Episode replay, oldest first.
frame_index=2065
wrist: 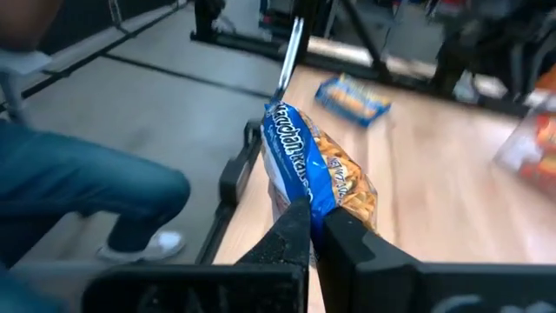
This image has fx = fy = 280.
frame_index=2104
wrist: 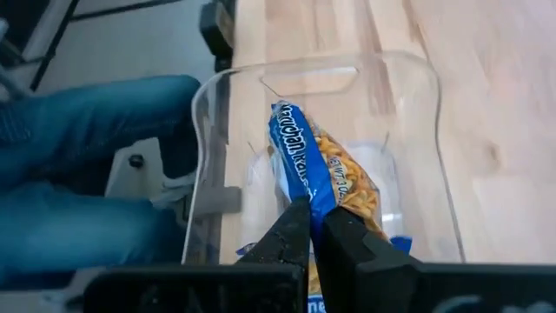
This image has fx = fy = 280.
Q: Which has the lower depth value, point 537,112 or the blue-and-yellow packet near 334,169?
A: The blue-and-yellow packet near 334,169.
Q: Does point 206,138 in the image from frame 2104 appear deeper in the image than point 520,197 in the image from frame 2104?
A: Yes.
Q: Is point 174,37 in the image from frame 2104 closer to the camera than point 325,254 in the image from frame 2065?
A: No.
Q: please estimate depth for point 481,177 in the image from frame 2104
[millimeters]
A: Around 253 millimeters.
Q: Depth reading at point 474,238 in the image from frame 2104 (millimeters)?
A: Around 232 millimeters.
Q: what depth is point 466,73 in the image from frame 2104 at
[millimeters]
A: Around 302 millimeters.
